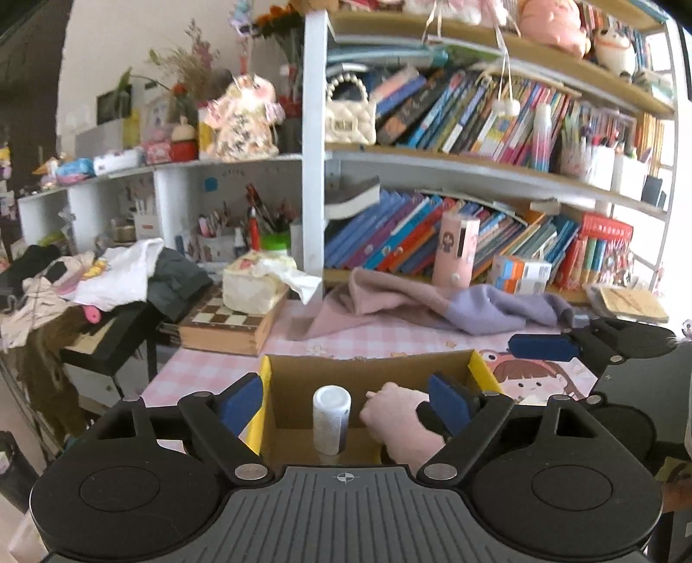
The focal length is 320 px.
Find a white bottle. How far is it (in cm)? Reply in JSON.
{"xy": [331, 418], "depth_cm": 26.5}
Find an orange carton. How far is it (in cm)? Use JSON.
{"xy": [521, 273], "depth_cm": 65.1}
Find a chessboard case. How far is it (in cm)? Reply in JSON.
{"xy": [225, 325], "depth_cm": 49.9}
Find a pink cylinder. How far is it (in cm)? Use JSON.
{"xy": [459, 251], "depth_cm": 61.4}
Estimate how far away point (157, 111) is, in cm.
73.8
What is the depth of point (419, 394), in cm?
29.0
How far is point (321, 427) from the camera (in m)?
0.27
